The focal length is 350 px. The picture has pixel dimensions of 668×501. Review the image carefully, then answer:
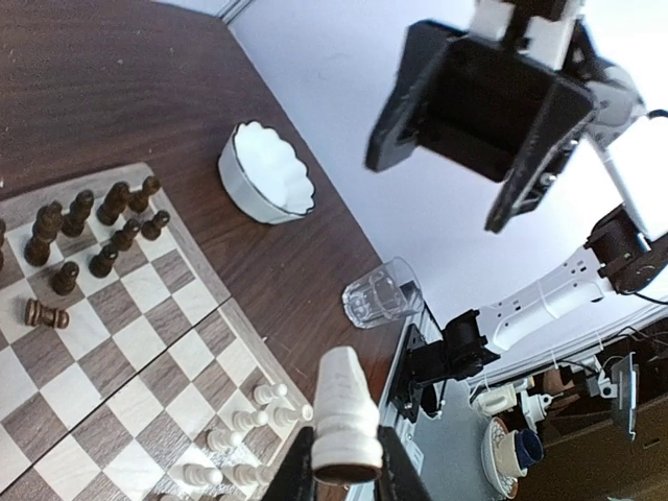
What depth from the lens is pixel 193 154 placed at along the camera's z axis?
1.176 feet

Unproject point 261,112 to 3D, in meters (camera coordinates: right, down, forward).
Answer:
(-0.135, -0.244, 0.534)

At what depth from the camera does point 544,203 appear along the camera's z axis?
588 mm

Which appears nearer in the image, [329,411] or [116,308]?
[329,411]

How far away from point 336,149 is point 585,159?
1.594 ft

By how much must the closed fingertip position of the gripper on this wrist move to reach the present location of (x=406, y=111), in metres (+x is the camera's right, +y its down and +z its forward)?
(0.023, -0.110, 0.031)

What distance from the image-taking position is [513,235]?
0.632 meters

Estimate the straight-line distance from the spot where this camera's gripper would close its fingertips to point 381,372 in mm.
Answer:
413

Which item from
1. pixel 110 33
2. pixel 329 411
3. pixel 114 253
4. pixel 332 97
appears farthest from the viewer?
pixel 332 97

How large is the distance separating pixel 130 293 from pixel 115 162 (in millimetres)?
139

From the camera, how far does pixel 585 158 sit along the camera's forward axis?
20.95 inches

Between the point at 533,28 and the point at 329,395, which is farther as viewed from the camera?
the point at 533,28

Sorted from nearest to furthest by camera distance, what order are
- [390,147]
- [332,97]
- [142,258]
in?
1. [390,147]
2. [142,258]
3. [332,97]

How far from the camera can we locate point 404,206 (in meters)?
0.672

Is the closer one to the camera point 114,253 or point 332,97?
point 114,253

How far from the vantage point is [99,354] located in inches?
6.86

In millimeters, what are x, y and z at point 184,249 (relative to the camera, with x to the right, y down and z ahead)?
(-130, -9, 267)

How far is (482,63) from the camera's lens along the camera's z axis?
0.459ft

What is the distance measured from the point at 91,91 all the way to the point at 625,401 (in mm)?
1061

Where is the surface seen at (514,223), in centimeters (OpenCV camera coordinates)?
(33.0, -7.1, 62.3)

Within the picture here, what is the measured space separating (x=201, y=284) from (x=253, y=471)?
0.490 ft

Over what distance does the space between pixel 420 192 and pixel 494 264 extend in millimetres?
209

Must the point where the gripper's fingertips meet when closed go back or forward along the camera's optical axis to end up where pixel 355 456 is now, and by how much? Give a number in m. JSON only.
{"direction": "back", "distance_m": 0.026}

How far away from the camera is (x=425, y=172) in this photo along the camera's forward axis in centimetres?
63.6

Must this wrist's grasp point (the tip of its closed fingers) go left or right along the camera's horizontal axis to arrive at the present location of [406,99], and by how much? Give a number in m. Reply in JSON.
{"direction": "right", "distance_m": 0.022}

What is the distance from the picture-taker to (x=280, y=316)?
368 millimetres
